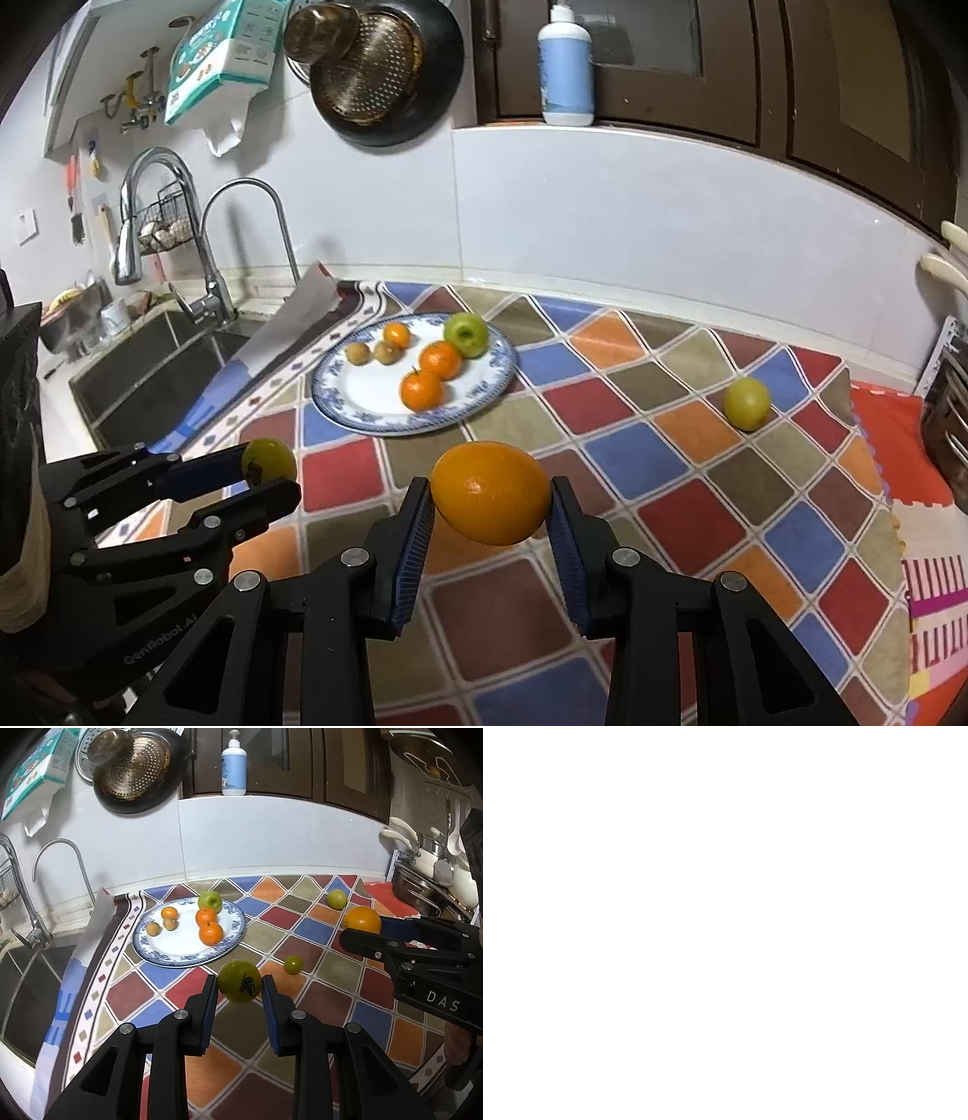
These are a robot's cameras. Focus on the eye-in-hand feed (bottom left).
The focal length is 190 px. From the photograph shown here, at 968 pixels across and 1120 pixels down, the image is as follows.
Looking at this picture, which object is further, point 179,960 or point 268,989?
point 179,960

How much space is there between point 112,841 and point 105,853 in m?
0.038

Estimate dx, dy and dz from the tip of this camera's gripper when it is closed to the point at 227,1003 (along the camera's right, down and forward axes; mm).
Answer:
(-15, 55, 94)

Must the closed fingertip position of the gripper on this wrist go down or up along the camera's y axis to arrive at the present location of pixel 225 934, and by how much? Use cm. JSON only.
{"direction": "up", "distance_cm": 3.2}

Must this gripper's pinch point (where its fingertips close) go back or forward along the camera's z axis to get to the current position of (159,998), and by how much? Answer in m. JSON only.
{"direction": "forward", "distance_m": 0.096}

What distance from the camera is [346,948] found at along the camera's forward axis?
0.424 ft

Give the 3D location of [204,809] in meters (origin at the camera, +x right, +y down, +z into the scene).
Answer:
(-0.078, -0.279, 0.348)

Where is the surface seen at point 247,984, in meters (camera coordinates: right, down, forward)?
(0.005, 0.030, 0.105)

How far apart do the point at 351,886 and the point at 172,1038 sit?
0.597m

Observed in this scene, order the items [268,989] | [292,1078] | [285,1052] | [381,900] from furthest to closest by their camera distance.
1. [381,900]
2. [292,1078]
3. [268,989]
4. [285,1052]

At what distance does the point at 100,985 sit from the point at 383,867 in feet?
2.969

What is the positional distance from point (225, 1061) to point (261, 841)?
0.453m

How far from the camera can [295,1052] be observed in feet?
0.209

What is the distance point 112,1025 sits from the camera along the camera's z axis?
183 millimetres

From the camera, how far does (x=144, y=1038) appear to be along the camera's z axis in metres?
0.065

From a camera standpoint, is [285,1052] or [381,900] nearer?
[285,1052]

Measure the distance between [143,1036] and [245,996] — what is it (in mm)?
63

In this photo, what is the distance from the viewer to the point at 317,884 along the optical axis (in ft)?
1.545

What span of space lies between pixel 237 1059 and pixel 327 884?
48.9 centimetres

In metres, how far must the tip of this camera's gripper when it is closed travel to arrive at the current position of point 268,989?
0.032

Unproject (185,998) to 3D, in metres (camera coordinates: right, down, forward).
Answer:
(-0.072, 0.088, 0.229)

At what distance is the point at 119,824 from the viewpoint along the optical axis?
31.4 centimetres

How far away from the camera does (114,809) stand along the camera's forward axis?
0.905ft

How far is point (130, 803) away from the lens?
27.2 cm

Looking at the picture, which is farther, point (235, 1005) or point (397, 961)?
point (235, 1005)

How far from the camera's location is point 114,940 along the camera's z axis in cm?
32.5

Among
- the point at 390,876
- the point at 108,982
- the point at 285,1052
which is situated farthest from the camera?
the point at 390,876
